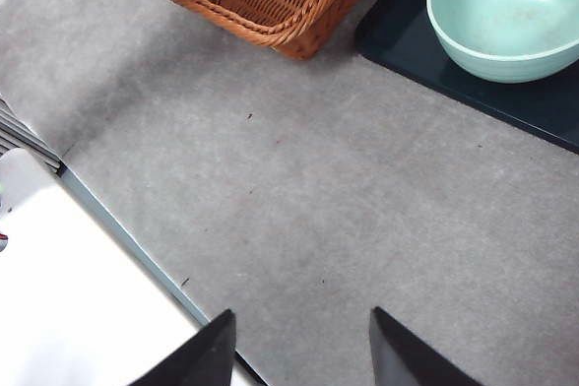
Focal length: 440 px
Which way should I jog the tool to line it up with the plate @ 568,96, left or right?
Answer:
Right.
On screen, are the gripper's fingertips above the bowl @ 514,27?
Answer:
No.
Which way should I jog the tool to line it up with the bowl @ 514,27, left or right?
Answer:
Right.
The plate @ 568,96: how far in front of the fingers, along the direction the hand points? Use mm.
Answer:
Approx. 214 millimetres.
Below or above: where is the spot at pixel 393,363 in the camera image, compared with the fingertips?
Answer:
Below.
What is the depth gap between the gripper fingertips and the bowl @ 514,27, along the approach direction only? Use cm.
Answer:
Approx. 26.3 centimetres.
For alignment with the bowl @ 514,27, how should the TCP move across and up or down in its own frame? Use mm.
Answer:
Right: 162 millimetres; up: 84 millimetres.
